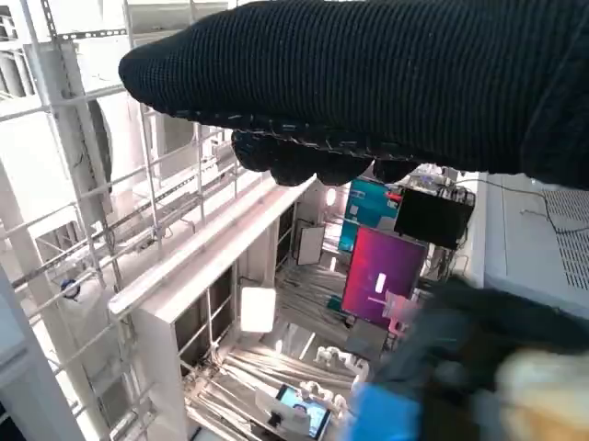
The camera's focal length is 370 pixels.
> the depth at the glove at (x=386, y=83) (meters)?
0.058 m
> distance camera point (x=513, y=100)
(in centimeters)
5.2 cm
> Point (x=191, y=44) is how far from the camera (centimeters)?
7.2 cm
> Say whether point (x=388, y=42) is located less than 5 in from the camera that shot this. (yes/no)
yes
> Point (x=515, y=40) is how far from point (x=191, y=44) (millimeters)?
55 mm
